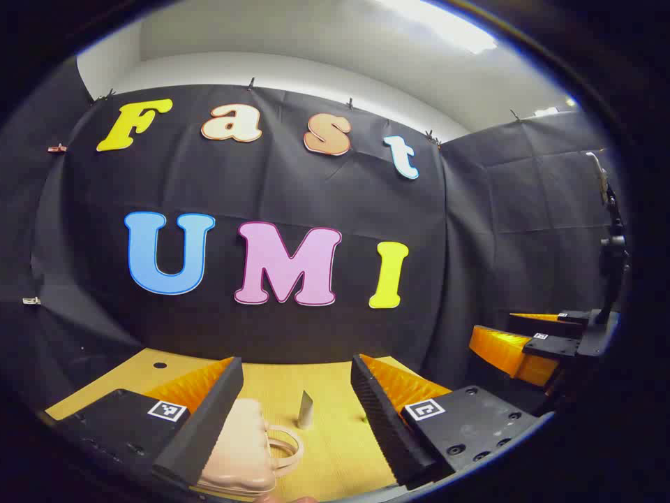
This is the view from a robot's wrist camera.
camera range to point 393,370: 11.5cm
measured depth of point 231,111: 69.8cm
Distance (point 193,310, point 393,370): 77.1cm
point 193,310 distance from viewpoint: 65.0cm
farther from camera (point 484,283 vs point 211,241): Point 484,283
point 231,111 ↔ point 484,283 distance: 141.9cm
